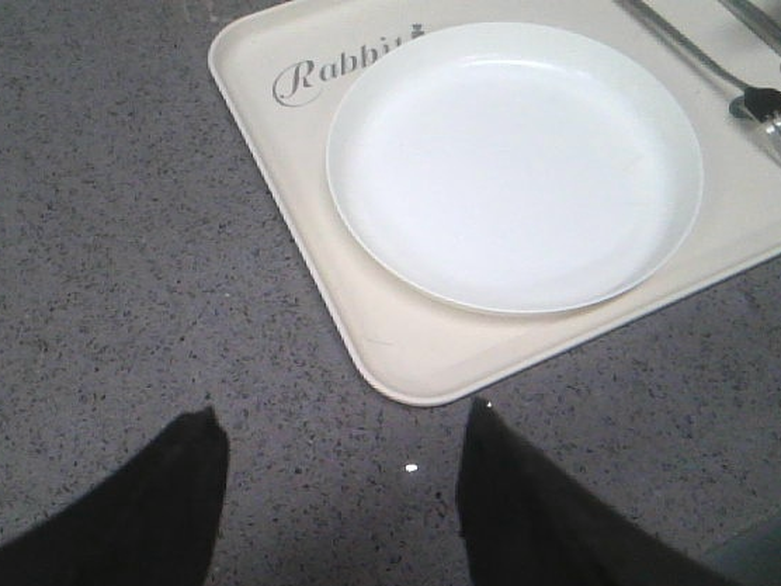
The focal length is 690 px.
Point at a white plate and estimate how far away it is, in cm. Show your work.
Location: (514, 167)
Edges: (326, 167), (701, 167)
Apparent size = 701 - 326 = 375 px
Actual size ≈ 18.4 cm
Depth = focal length * actual size / apparent size = 690 * 18.4 / 375 = 33.9 cm
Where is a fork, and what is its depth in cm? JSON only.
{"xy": [767, 106], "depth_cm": 36.8}
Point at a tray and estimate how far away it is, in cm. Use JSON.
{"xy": [287, 62], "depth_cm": 41.1}
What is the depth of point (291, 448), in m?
0.299
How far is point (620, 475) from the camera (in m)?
0.286
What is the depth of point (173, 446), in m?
0.102
